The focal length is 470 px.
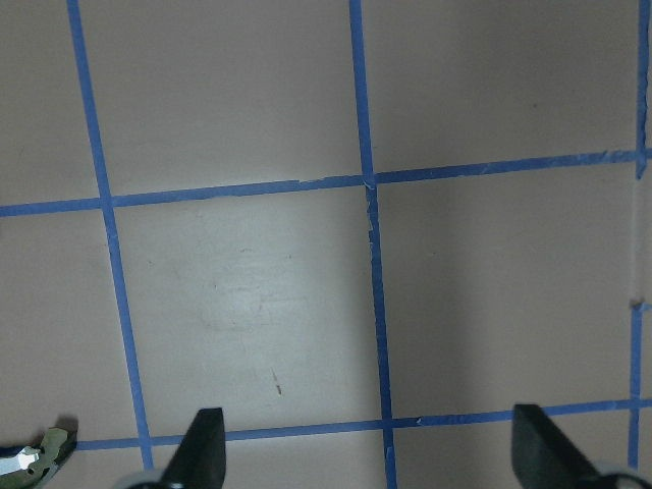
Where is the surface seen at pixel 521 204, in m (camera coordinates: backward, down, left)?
(-0.426, -0.038, -0.173)

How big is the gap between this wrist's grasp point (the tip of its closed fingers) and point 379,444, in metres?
0.34

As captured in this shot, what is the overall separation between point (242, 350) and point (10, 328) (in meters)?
0.22

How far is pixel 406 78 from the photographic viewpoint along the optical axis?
1.341 feet

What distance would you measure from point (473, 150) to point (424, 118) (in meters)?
0.05

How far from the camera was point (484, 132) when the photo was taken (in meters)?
0.42

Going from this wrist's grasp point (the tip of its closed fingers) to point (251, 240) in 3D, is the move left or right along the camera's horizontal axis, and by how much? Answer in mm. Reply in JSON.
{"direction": "left", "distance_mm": 84}

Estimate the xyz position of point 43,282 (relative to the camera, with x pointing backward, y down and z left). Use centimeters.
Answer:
(-44.0, 3.4, 26.6)

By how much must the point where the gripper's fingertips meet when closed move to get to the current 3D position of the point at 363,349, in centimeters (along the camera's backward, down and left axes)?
(-29.0, 4.1, -2.0)

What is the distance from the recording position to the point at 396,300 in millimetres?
442

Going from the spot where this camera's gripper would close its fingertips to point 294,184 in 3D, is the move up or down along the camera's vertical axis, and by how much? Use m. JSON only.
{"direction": "up", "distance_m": 0.113}

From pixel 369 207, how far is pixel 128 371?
27.9 cm

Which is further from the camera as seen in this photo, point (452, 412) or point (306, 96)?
point (452, 412)

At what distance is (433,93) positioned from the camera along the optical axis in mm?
410

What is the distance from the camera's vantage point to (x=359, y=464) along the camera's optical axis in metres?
0.47

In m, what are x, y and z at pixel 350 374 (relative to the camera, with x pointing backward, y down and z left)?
(-0.455, 0.123, -0.021)

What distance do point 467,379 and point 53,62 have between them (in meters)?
0.47

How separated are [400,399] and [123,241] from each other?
0.989ft

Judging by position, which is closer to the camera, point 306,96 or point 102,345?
point 306,96

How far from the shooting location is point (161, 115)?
41.5 centimetres

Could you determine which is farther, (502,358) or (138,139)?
(502,358)

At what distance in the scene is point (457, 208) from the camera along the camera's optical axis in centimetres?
42.7

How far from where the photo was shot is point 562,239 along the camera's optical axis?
43.1cm

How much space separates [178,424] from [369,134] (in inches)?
13.10

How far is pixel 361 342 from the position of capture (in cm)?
45.0
